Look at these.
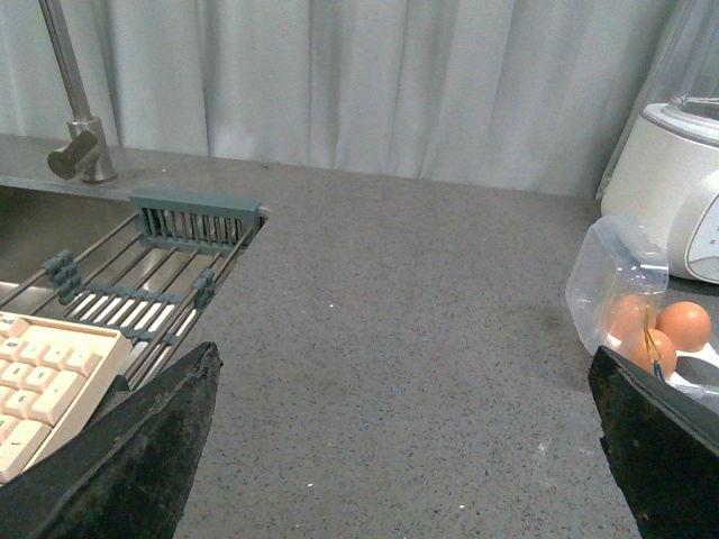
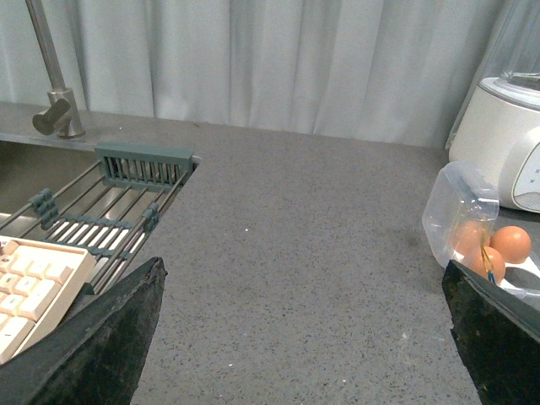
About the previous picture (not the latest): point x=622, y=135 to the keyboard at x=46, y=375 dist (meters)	0.75
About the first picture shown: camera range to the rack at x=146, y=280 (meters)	0.59
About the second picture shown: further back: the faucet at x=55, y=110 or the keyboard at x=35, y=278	faucet
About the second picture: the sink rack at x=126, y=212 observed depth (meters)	0.58
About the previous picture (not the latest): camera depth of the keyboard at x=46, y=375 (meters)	0.31
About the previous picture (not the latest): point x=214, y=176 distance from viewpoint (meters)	0.73
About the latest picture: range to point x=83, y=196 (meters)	0.62
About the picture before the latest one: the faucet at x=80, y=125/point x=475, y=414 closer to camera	point x=475, y=414
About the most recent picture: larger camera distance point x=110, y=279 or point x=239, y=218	point x=239, y=218
